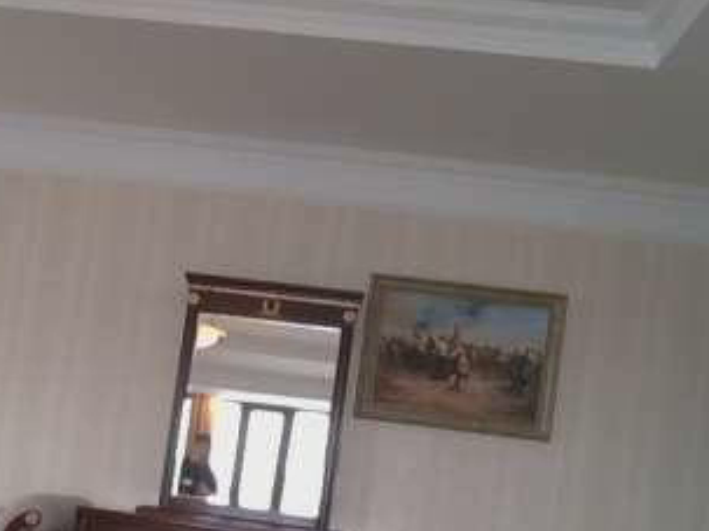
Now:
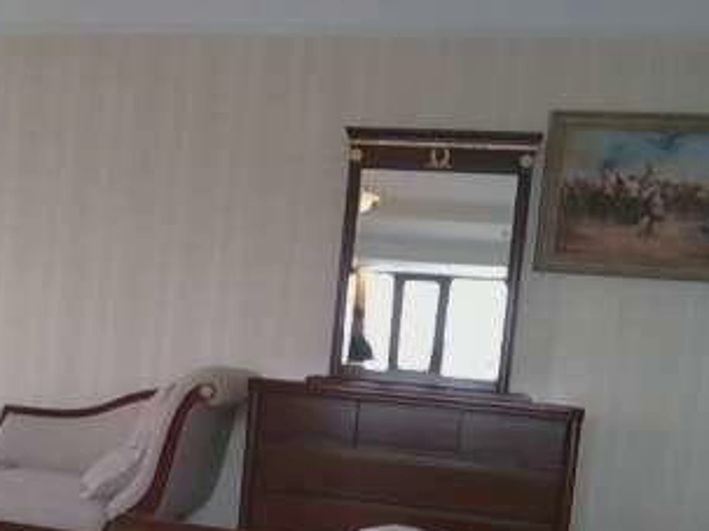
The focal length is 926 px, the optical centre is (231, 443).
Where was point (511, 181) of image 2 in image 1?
[335, 333]
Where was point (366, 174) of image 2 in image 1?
[202, 316]
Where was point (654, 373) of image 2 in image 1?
[459, 517]
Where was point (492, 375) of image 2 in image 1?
[314, 513]
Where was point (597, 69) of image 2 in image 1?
[413, 240]
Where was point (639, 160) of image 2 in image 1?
[448, 323]
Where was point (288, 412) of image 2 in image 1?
out of view
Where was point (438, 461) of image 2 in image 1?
out of view
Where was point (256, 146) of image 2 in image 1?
[100, 282]
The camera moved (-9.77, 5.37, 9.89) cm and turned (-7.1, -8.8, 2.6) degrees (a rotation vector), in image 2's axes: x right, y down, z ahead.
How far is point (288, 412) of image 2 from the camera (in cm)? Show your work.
In image 1: out of view, so can't triangulate
Estimated depth ≈ 326.7 cm
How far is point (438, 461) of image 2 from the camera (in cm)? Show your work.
In image 1: out of view, so can't triangulate
Estimated depth ≈ 316.1 cm
